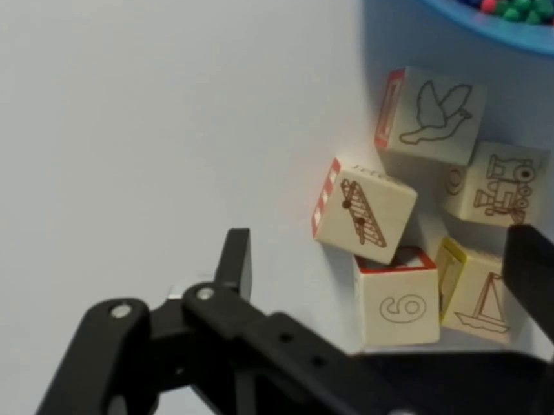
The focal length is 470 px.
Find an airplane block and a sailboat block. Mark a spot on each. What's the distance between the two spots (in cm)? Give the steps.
Airplane block: at (365, 209), depth ~ 17.3 cm
Sailboat block: at (485, 299), depth ~ 17.9 cm
Difference across the image ~ 5.8 cm
Depth difference = 17.9 - 17.3 = 0.6 cm
Straight-line distance = sqrt(difference across the image**2 + depth difference**2) = sqrt(5.8**2 + 0.6**2) = 5.8 cm
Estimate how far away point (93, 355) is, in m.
0.09
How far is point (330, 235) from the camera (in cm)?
17.5
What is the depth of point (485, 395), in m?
0.08
